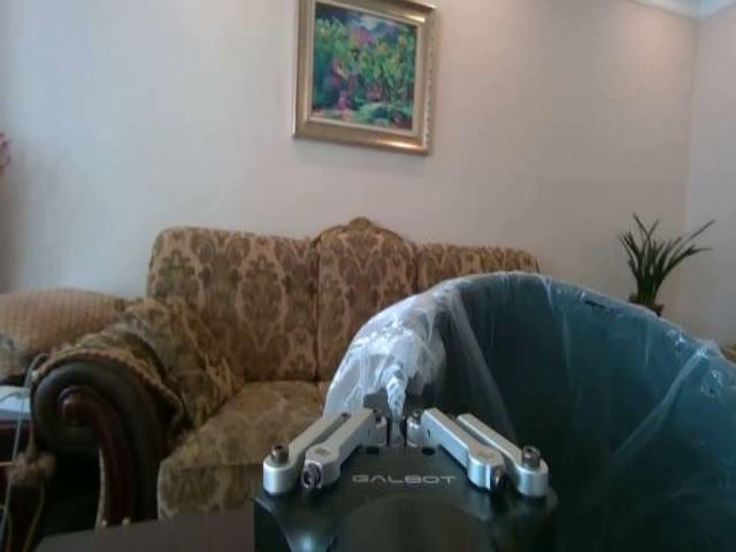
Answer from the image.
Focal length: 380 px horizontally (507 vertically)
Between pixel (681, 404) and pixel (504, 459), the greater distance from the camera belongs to pixel (681, 404).
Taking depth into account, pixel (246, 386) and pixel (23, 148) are 137 centimeters apart.
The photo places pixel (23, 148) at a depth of 175 centimeters.
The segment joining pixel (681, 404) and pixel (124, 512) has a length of 135 centimeters.
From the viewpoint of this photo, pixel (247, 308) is 173 centimeters away.
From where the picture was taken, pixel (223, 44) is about 197 centimeters away.
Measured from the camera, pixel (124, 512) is 110 centimeters away.
